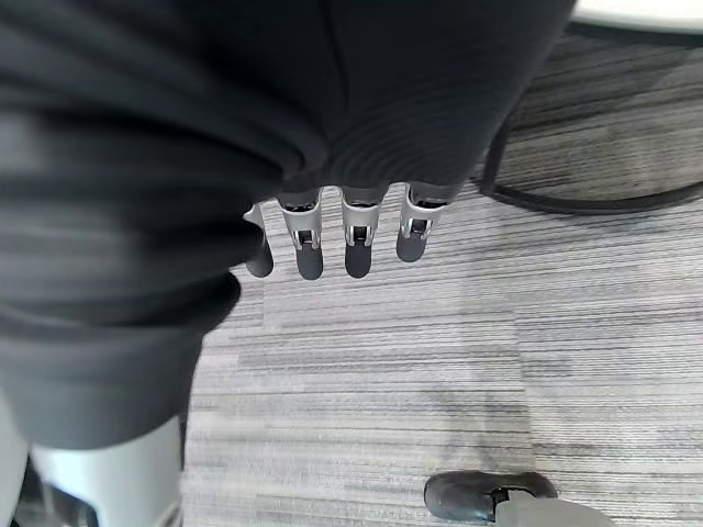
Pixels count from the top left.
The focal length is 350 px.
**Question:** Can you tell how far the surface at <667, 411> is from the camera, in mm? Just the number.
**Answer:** 504

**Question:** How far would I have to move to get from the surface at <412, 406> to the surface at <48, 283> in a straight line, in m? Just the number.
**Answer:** 0.624

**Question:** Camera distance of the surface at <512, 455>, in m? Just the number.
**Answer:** 0.559

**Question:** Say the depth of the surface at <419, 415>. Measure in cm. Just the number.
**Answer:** 60.3

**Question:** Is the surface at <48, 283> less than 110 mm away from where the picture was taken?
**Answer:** Yes

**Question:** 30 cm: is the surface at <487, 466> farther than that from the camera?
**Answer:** Yes

